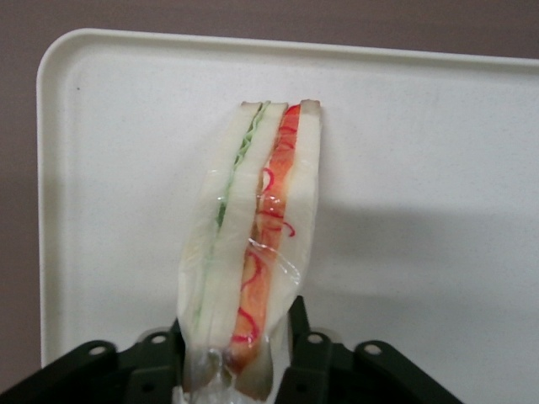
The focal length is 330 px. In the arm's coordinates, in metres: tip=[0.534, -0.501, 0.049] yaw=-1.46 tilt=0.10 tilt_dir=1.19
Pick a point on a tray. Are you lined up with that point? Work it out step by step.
Tray: pixel (424, 261)
Where the gripper would land: (247, 310)
Gap right in the picture ≈ 0.100 m
Gap up in the picture ≈ 0.015 m
Picture right, in the arm's axes = (cos(yaw), sin(yaw)) = (cos(-1.46), sin(-1.46)) = (0.111, -0.994)
Picture up, in the arm's axes = (-sin(yaw), cos(yaw)) = (0.994, 0.111)
Move = gap right × picture right + gap up × picture up = 0.100 × (0.111, -0.994) + 0.015 × (0.994, 0.111) = (0.026, -0.098) m
New position = tip + move = (0.534, -0.501) + (0.026, -0.098) = (0.560, -0.599) m
Distance to move = √(0.026² + (-0.098)²) = 0.101 m
Lined up (within 0.02 m)? 0.101 ≥ 0.02, so no
